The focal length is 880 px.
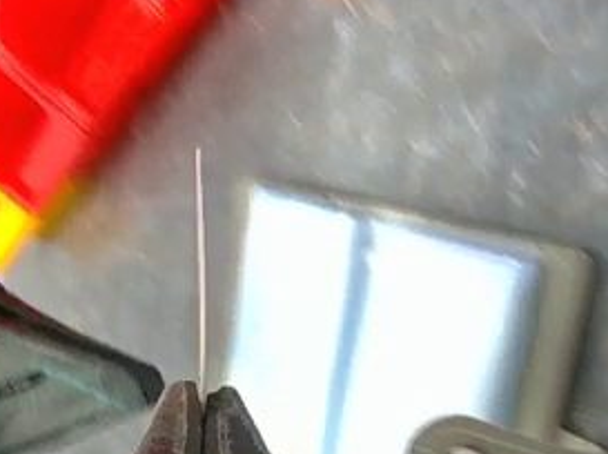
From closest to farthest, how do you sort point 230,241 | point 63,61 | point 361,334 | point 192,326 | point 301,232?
point 361,334, point 301,232, point 230,241, point 192,326, point 63,61

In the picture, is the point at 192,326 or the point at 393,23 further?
the point at 192,326

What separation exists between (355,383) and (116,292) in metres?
0.246

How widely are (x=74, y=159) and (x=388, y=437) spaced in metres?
0.279

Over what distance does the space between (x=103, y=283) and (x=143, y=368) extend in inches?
8.29

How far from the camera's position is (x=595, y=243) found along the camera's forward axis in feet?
0.660

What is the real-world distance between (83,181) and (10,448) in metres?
0.287

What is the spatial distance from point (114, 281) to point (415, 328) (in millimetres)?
275

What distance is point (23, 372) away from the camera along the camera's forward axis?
27.8 cm

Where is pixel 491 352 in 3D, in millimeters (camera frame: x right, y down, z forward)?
(45, 31, 214)

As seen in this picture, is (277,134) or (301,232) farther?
(277,134)

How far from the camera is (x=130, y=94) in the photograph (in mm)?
410

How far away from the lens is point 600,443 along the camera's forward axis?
0.194m

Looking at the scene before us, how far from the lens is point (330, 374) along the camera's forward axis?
269 millimetres

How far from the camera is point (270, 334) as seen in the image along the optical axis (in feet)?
1.008

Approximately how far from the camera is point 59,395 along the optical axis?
27.6 cm

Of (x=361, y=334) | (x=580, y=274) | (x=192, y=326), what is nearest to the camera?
(x=580, y=274)

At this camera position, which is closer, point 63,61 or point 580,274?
point 580,274

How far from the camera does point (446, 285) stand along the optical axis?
23.0 centimetres

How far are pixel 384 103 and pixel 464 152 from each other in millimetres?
42

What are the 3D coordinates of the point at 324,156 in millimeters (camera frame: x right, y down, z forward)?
(6, -23, 302)

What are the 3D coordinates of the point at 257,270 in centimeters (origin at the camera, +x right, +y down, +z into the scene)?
(-1.8, 1.7, 32.7)

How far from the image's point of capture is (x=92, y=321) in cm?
51.0
